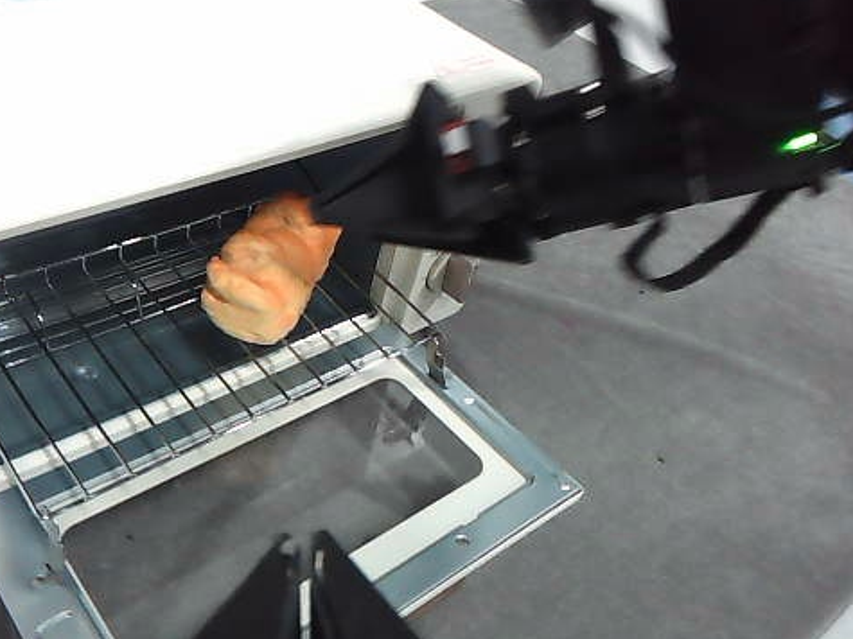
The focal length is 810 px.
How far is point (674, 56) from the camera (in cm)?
28.3
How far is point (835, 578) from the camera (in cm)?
48.5
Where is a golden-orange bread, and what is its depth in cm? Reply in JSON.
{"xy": [266, 270], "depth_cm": 43.4}
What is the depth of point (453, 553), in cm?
41.3
